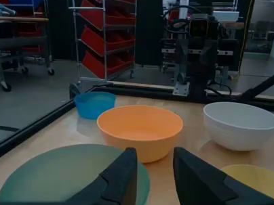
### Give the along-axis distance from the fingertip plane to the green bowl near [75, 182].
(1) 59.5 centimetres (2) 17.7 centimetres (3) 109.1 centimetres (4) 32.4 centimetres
(2) 17.7 centimetres

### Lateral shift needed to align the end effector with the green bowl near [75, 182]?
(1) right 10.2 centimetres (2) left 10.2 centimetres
(2) left 10.2 centimetres

